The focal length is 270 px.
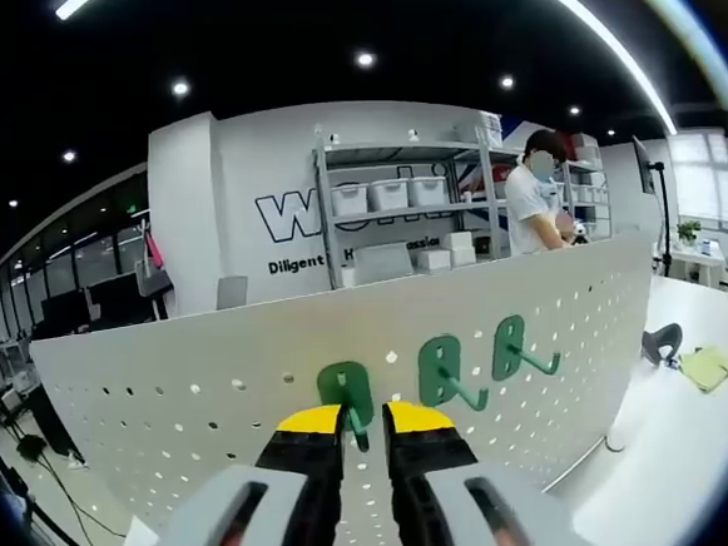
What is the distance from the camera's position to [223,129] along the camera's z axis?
215.7cm

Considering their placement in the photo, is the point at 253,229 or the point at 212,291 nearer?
the point at 212,291

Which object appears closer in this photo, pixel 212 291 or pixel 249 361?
pixel 249 361

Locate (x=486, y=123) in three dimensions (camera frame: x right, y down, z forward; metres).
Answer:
(1.258, -1.536, 2.183)

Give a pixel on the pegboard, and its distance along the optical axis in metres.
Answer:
(177, 400), 0.104 metres

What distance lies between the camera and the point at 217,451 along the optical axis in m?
0.113

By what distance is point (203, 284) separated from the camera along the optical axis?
2028 millimetres

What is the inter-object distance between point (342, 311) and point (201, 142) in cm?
261.9

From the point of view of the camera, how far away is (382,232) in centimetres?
263.5

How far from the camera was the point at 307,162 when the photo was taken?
2.413 metres

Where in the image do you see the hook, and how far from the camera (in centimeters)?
[345, 393], 12.0 centimeters

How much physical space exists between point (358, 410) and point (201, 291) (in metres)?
2.390

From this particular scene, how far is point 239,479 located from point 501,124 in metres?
4.075

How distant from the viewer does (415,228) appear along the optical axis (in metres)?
2.714

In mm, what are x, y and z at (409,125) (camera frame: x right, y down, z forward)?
(511, -1652, 2616)

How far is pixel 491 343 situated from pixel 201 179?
8.238 ft

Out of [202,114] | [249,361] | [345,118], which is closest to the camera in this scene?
[249,361]

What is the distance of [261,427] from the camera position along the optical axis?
117 millimetres

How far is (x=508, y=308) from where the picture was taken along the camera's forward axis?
138 mm
